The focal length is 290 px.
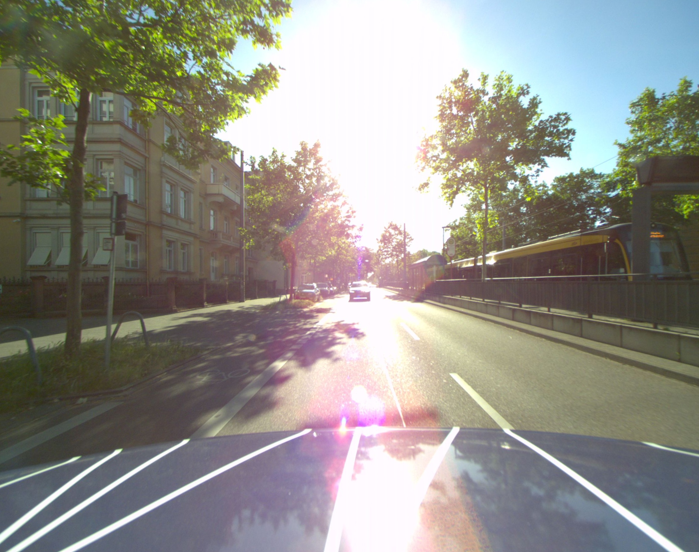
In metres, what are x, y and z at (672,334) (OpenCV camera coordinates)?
(5.32, 0.97, 4.52)

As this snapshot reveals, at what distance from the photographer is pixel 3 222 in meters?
16.3

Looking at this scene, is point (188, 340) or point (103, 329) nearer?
point (103, 329)

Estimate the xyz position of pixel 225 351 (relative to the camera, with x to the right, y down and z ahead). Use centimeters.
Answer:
(-320, 196, 754)

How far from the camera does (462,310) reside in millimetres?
14062

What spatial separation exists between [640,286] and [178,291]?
18.8 metres

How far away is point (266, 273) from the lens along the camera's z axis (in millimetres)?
37000

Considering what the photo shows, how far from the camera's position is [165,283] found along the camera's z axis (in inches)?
647

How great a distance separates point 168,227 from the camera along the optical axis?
19487 mm

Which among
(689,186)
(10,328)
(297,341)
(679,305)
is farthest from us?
(10,328)

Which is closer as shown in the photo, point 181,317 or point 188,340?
point 188,340

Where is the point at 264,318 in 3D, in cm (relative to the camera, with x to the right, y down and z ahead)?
(-402, 206, 1380)

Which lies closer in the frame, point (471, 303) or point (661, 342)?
point (661, 342)

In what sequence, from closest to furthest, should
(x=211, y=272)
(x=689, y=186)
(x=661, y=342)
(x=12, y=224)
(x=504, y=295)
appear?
(x=661, y=342), (x=689, y=186), (x=504, y=295), (x=12, y=224), (x=211, y=272)

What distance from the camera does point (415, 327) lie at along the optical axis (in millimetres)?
10752

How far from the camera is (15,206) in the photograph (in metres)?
16.3

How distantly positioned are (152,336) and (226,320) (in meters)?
3.75

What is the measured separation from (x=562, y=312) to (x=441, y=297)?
12.1 m

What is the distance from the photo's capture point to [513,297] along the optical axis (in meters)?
9.54

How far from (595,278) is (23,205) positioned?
28014mm

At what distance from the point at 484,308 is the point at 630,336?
6.27 m

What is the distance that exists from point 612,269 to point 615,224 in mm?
25606

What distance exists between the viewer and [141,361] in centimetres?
558
